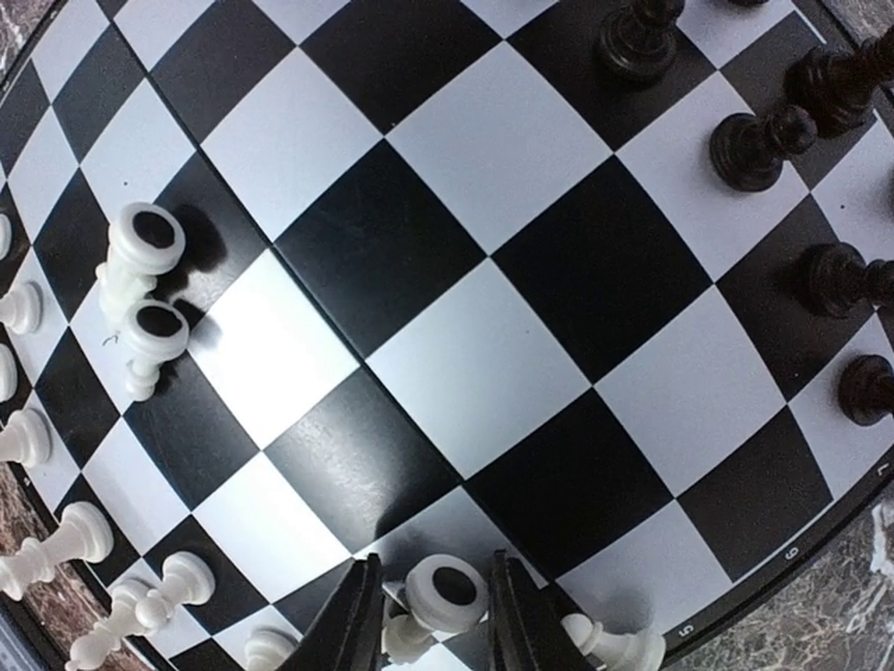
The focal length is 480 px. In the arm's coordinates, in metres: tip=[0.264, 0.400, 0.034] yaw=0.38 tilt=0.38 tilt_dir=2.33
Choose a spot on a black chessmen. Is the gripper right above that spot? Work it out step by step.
Black chessmen: at (752, 147)
Spot straight below the gripper: (435, 580)
Error right in the image ≈ 0.060 m
Error up in the image ≈ 0.087 m
Image right, in the arm's axes = (cos(yaw), sin(yaw)) = (cos(0.38), sin(0.38)) = (0.929, 0.371)
Image up, in the arm's axes = (-sin(yaw), cos(yaw)) = (-0.371, 0.929)
Move = error right · image right + error up · image up = 0.060 · (0.929, 0.371) + 0.087 · (-0.371, 0.929) = (0.023, 0.103) m
New position = tip + move = (0.264, 0.400) + (0.023, 0.103) = (0.287, 0.503) m
Length of the move = √(0.023² + 0.103²) = 0.106 m
Lined up (within 0.02 m)? 0.106 ≥ 0.02, so no
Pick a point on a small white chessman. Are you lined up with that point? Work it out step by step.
Small white chessman: at (81, 537)
Spot straight below the gripper: (435, 580)
Error right in the image ≈ -0.104 m
Error up in the image ≈ -0.007 m (as if seen from straight overhead; perspective puts the point's pixel above the landing spot)
Image right, in the arm's axes = (cos(yaw), sin(yaw)) = (cos(0.38), sin(0.38)) = (0.929, 0.371)
Image up, in the arm's axes = (-sin(yaw), cos(yaw)) = (-0.371, 0.929)
Move = error right · image right + error up · image up = -0.104 · (0.929, 0.371) + (-0.007) · (-0.371, 0.929) = (-0.094, -0.045) m
New position = tip + move = (0.264, 0.400) + (-0.094, -0.045) = (0.170, 0.355) m
Length of the move = √((-0.094)² + (-0.045)²) = 0.104 m
Lined up (within 0.02 m)? 0.104 ≥ 0.02, so no
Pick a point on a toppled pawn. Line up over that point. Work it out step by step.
Toppled pawn: at (154, 327)
Spot straight below the gripper: (435, 580)
Error right in the image ≈ -0.059 m
Error up in the image ≈ 0.055 m
Image right, in the arm's axes = (cos(yaw), sin(yaw)) = (cos(0.38), sin(0.38)) = (0.929, 0.371)
Image up, in the arm's axes = (-sin(yaw), cos(yaw)) = (-0.371, 0.929)
Move = error right · image right + error up · image up = -0.059 · (0.929, 0.371) + 0.055 · (-0.371, 0.929) = (-0.075, 0.029) m
New position = tip + move = (0.264, 0.400) + (-0.075, 0.029) = (0.189, 0.429) m
Length of the move = √((-0.075)² + 0.029²) = 0.080 m
Lined up to begin with (within 0.02 m)? 0.080 ≥ 0.02, so no
